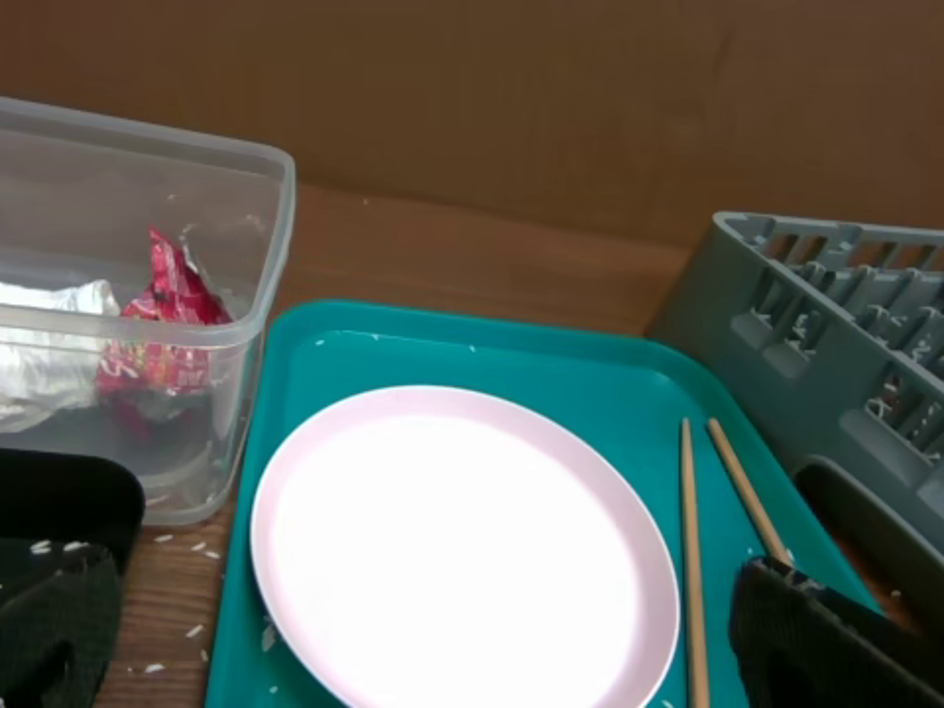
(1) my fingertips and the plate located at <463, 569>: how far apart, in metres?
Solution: 0.196m
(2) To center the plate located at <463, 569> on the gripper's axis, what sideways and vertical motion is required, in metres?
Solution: Right by 0.016m; down by 0.136m
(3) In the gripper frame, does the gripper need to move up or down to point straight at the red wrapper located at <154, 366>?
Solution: Down
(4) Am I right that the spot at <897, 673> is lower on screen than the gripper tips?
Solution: Yes
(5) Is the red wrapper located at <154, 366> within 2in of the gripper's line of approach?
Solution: No
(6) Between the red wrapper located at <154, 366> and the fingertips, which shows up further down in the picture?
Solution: The fingertips
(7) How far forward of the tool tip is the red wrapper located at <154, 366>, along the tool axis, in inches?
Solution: 5.1in
